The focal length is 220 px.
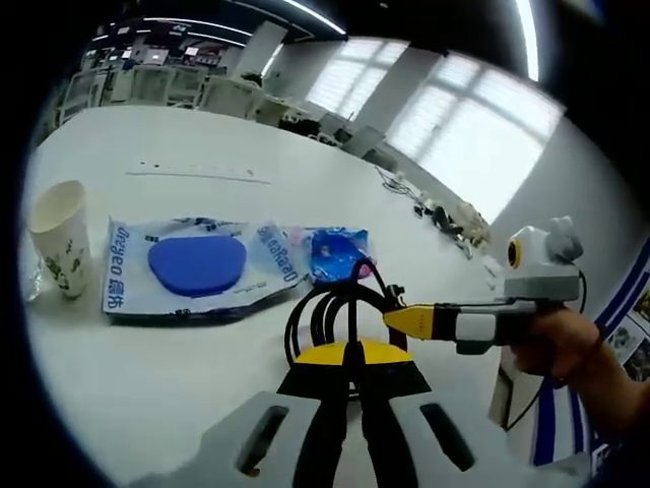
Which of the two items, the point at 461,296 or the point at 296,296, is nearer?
the point at 296,296

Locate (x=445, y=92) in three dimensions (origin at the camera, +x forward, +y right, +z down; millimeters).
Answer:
(1883, 1197, -1927)

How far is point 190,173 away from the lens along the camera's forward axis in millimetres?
280

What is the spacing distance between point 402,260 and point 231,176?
1.280ft

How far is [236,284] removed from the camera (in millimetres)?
189

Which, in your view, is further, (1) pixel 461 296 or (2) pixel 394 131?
(2) pixel 394 131

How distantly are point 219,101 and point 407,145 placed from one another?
2103mm

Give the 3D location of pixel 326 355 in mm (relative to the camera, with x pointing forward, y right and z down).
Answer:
(91, -9, 48)

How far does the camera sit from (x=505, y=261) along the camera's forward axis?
66.77 inches

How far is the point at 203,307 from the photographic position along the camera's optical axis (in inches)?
5.68

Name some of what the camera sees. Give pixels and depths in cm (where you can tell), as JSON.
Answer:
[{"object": "paper cup", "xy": [58, 236]}, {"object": "blue disc", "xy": [196, 264], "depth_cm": 17.0}, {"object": "coiled black cable", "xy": [327, 310]}, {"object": "white table", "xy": [255, 173], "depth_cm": 40.0}, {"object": "blue packet", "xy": [338, 251], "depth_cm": 32.1}]

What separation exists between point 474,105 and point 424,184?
119.8cm

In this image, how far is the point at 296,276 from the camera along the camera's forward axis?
22.1 centimetres

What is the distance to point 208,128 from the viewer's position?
0.464 m

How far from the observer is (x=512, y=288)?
15.8 centimetres

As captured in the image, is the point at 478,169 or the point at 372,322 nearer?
the point at 372,322

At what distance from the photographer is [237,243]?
22.1 centimetres

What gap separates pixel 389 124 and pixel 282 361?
2.960 metres
